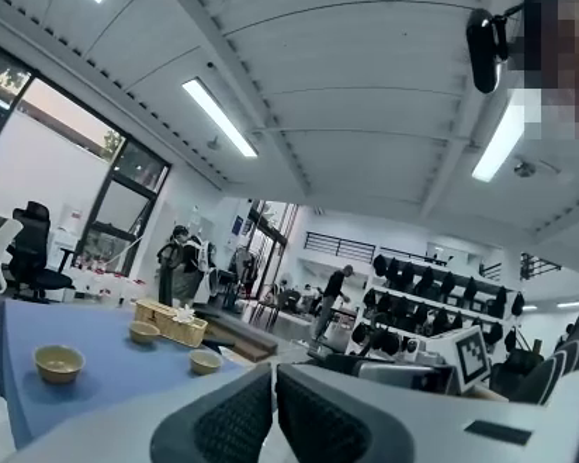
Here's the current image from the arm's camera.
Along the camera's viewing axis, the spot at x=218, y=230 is 4.50 m out.
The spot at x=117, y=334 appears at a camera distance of 0.56 m.
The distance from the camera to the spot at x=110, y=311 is 0.71 m.
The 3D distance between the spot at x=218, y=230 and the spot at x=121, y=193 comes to 2.11 m.
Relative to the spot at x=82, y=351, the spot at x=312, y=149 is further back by 2.41 m.
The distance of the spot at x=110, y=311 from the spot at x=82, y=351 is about 0.41 m.
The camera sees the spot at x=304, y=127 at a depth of 2.37 m.
